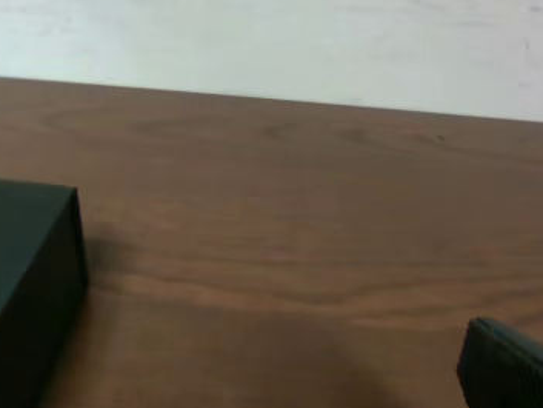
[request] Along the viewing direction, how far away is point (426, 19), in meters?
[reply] That's 0.553 meters.
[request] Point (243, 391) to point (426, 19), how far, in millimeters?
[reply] Estimated: 448 millimeters.
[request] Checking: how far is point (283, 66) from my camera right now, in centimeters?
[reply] Its depth is about 58.1 centimeters.
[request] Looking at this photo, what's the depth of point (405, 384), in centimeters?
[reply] It's roughly 30.1 centimeters from the lens.
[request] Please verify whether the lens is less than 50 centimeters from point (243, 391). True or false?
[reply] True.
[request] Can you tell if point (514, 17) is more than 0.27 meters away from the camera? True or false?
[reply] True.
